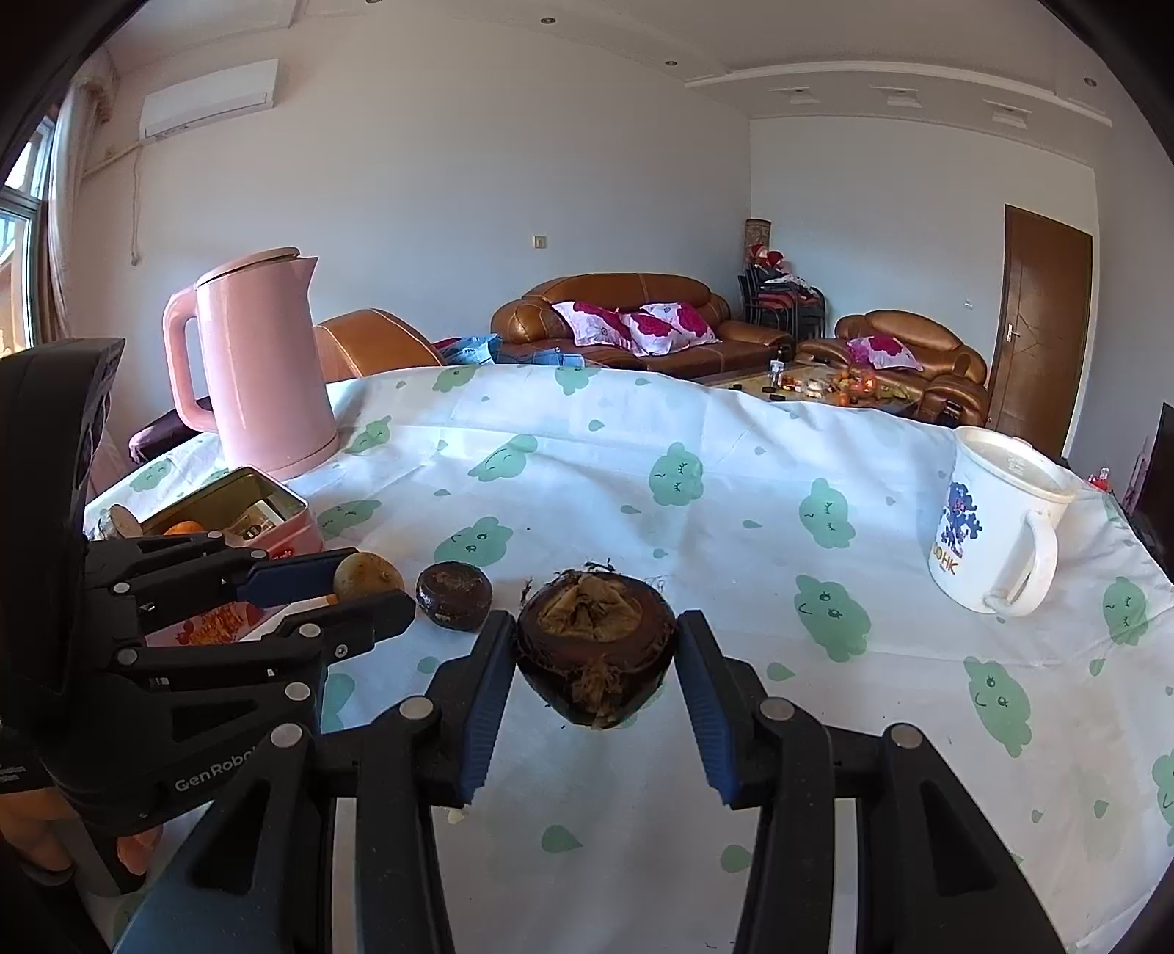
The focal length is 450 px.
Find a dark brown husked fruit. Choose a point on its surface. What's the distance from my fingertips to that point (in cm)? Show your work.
Where the fingertips would meet: pixel (596, 629), depth ≈ 12.9 cm
Dark brown husked fruit: pixel (596, 637), depth ≈ 10.6 cm
Forward = object depth - fingertip depth = 10.6 - 12.9 = -2.3 cm
Right of the fingertips ≈ 0.0 cm
Down from the fingertips ≈ -0.5 cm
Distance = sqrt(forward^2 + right^2 + down^2) = sqrt((-2.3)^2 + 0.0^2 + (-0.5)^2) = 2.4 cm
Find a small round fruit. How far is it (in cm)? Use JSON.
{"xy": [365, 574], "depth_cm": 15.1}
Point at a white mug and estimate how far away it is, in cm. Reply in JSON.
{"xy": [976, 544], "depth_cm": 19.4}
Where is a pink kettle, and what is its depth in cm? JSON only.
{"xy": [271, 415], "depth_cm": 34.9}
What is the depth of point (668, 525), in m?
0.294
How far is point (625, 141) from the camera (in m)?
2.601
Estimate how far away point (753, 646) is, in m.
0.201
